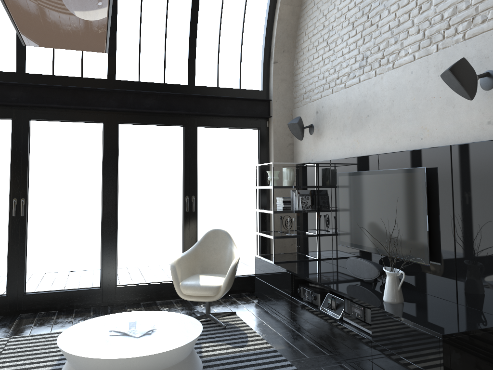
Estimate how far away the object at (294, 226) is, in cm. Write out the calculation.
Edges: (294, 217), (295, 234)
True span ~ 20.3 cm
Apparent span = sqrt((295 - 294)**2 + (234 - 217)**2) = 17 px
Focal length ~ 430 px
Depth = focal length * true span / apparent span = 430 * 20.3 / 17 = 513.5 cm
